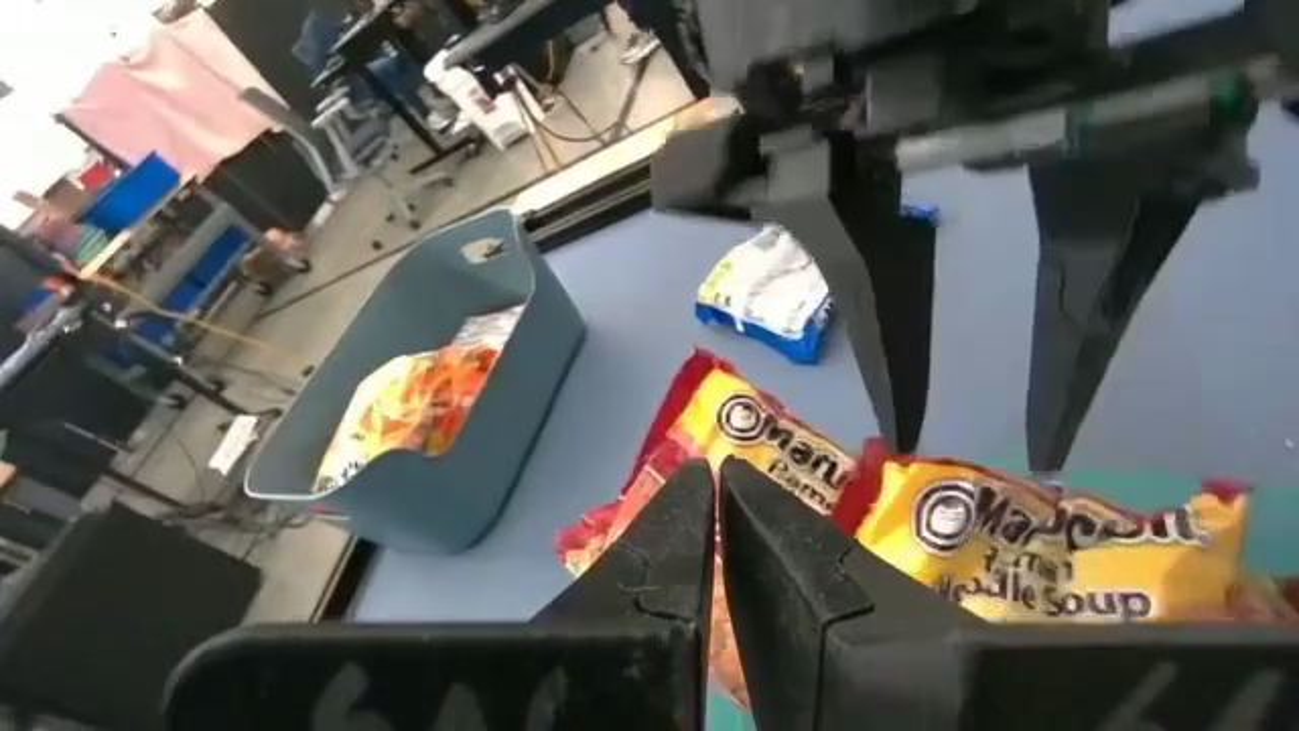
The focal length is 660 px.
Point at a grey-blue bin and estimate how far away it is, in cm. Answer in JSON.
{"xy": [421, 504], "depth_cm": 44.6}
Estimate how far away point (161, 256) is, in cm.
420.7
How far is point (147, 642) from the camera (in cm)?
206.1
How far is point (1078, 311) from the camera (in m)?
0.142
